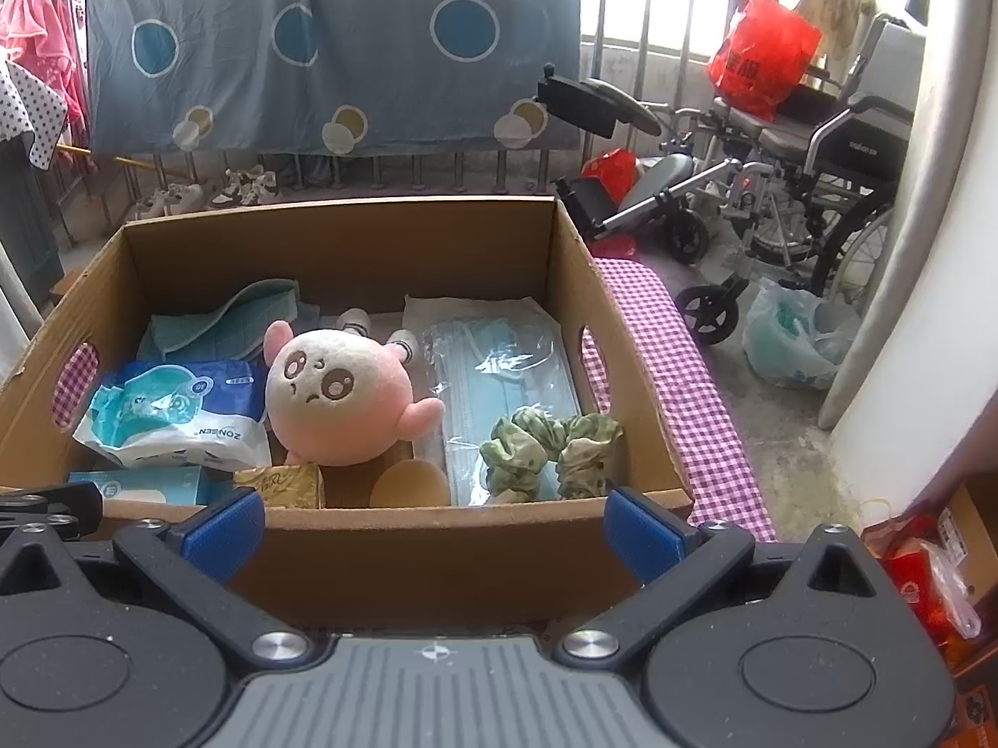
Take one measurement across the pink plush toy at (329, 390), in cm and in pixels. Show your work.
Physical span ≈ 8.7 cm
Edge pixels: (266, 400), (408, 378)
Apparent span = √((408 - 266)² + (400 - 378)²) = 144 px
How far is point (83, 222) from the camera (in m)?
1.59
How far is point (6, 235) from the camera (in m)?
1.03
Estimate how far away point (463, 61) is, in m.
1.40
